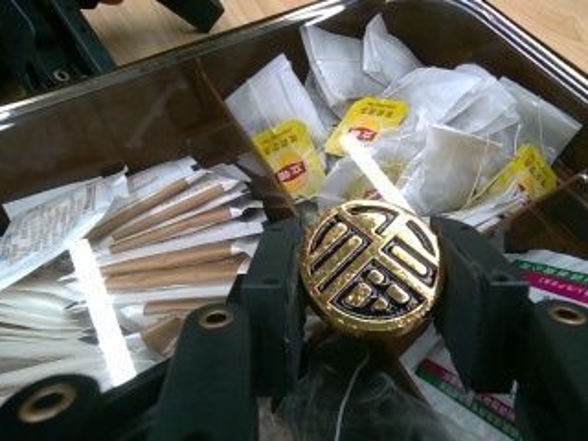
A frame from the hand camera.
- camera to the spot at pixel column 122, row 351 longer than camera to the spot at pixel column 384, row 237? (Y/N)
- Y.
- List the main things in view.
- Tea bags, paper packets, a gold knob, a divided box and black gripper fingers.
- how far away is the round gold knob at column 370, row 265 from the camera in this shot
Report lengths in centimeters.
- 8.8 centimeters.
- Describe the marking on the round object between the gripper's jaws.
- It has a raised gold design resembling a stylized Chinese character, set against dark recessed areas.
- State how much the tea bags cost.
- Can't tell the price from the photo.
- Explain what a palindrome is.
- A palindrome is a word or phrase that reads the same forwards and backwards, such as "level".
